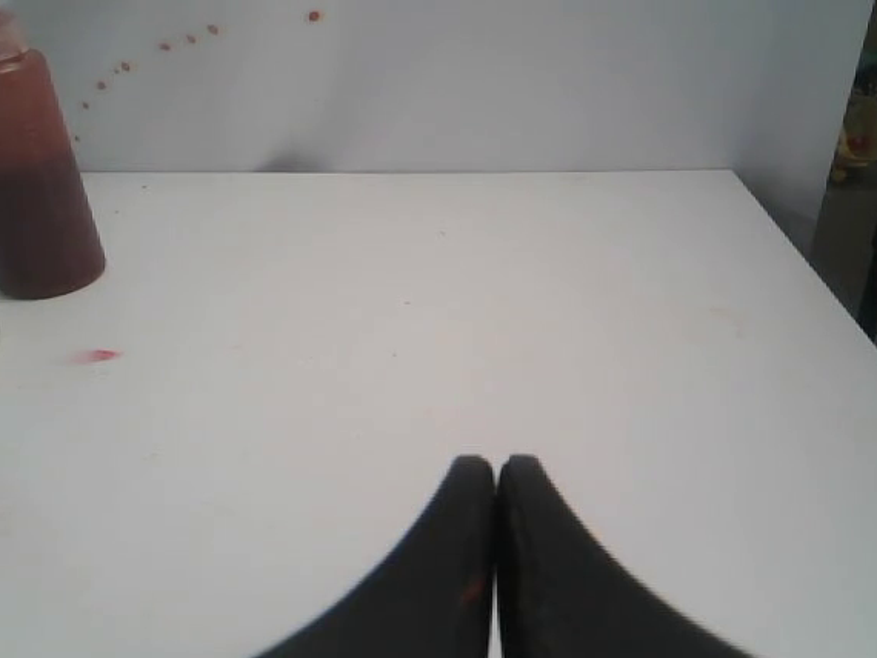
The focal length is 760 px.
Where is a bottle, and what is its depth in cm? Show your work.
Location: (40, 185)
Edges: (49, 66), (49, 297)
Size in the image = 297 − 66 = 231 px
Actual size ≈ 14.7 cm
Depth = focal length × actual size / size in the image = 760 × 14.7 / 231 = 48.4 cm
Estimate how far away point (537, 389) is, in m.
0.431
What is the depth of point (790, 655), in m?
0.294
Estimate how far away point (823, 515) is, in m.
0.354
